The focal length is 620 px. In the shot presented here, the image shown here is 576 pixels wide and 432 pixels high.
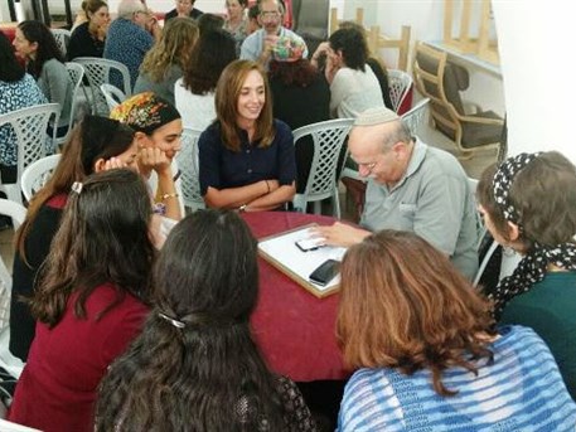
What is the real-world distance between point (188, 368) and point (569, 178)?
3.48 feet

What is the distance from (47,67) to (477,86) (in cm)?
374

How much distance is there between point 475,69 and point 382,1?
1.33m

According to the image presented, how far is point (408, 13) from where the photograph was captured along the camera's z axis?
5.91 m

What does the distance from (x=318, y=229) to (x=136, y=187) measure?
0.80 metres

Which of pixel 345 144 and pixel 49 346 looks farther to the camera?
pixel 345 144

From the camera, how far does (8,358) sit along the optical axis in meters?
2.10

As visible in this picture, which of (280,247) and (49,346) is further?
(280,247)

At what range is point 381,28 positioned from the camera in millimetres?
6316

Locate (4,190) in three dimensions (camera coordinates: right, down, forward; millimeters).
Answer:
(-1578, -140, 3464)

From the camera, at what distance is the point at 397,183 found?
2295mm

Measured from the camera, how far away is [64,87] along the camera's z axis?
412cm

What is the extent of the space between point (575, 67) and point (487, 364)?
1.19 meters

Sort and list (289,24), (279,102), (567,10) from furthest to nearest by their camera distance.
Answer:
(289,24), (279,102), (567,10)

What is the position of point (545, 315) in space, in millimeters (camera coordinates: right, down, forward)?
(610, 236, 1465)

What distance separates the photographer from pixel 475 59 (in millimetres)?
5271

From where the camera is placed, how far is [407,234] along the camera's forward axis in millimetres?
1306

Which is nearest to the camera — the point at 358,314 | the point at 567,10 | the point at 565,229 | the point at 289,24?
the point at 358,314

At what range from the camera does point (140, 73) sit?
12.9ft

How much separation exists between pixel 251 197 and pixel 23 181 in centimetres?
97

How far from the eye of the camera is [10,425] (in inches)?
45.7

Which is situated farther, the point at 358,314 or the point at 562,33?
the point at 562,33

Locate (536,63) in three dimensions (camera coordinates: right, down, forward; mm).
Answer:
(869, -534, 2160)
